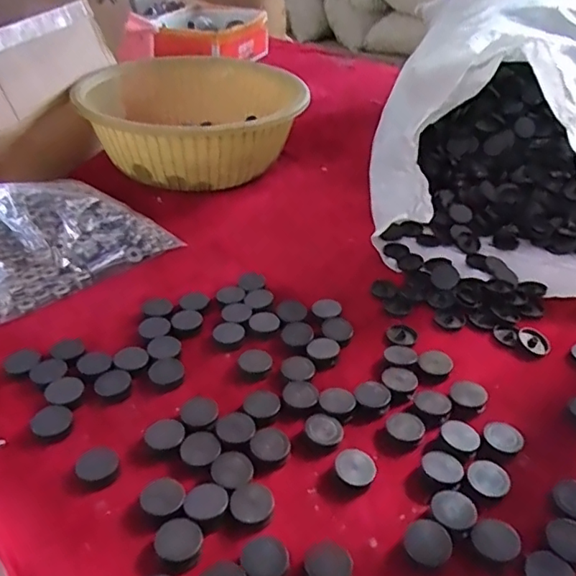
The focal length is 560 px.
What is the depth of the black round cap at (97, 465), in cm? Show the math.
Edges: (74, 468), (119, 467)
Physical size ≈ 3.7 cm
Size in pixels = √((119 − 74)² + (468 − 467)²) = 45 px
Depth = focal length × physical size / size in pixels = 560 × 3.7 / 45 = 46.0 cm
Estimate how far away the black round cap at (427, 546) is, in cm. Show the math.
Edges: (402, 543), (452, 543)
Physical size ≈ 3.6 cm
Size in pixels = 452 − 402 = 50 px
Depth = focal length × physical size / size in pixels = 560 × 3.6 / 50 = 40.3 cm
